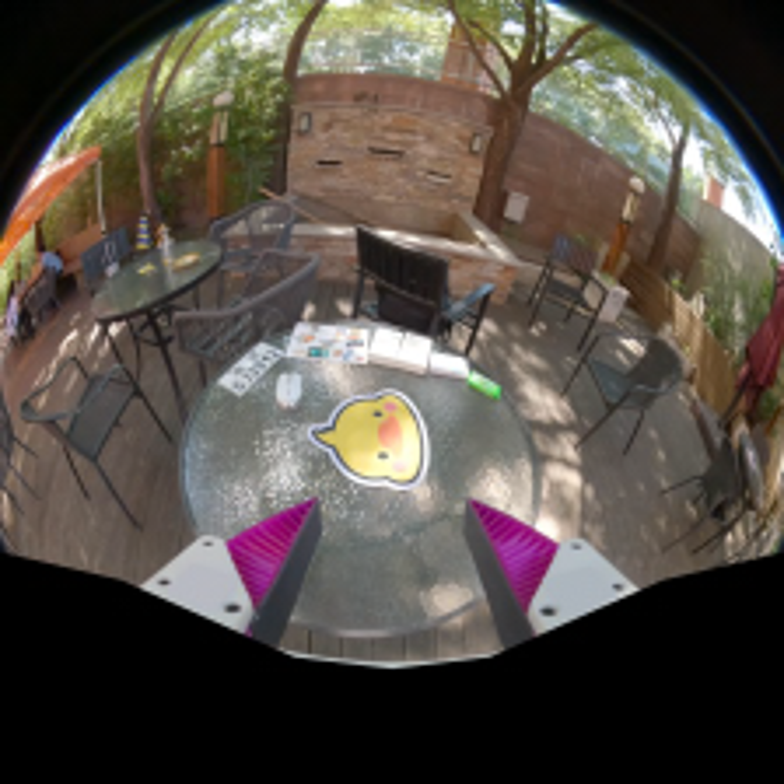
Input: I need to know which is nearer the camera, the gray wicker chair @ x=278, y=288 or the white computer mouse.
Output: The white computer mouse.
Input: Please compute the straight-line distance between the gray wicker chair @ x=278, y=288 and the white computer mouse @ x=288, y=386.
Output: About 41.4 cm.
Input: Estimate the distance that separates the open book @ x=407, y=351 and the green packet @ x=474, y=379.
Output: About 18.6 cm.
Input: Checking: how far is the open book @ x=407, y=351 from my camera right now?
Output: About 78.9 cm.
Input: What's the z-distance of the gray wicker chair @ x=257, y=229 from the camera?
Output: About 212.8 cm.
